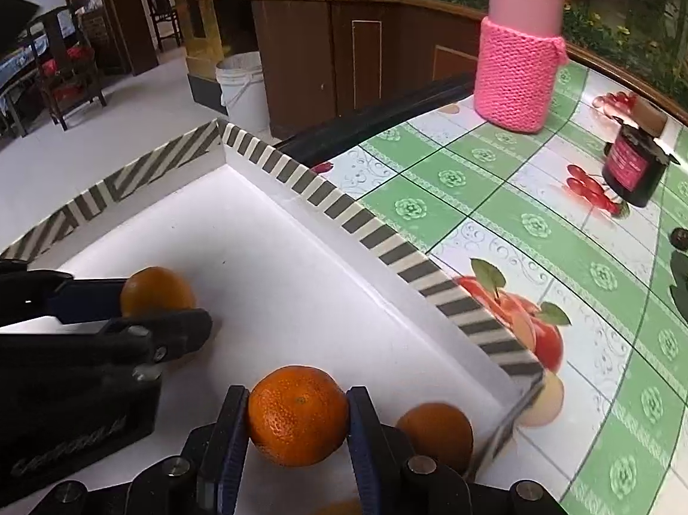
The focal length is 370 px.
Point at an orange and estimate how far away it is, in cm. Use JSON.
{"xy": [297, 407], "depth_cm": 10.3}
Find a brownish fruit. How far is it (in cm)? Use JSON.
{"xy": [436, 428], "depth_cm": 11.4}
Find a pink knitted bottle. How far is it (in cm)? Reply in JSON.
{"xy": [523, 54], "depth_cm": 20.7}
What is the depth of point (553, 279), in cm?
17.8
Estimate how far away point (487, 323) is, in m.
0.128
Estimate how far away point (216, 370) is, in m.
0.157
